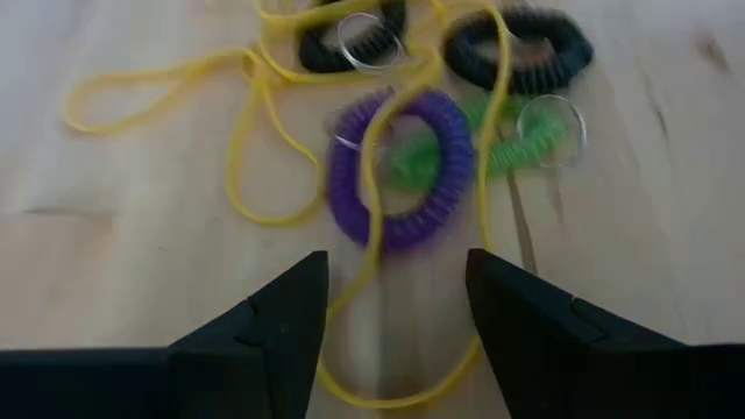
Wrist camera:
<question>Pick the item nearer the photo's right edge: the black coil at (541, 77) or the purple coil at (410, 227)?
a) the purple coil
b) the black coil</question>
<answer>b</answer>
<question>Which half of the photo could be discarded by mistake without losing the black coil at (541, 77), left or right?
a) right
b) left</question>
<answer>b</answer>
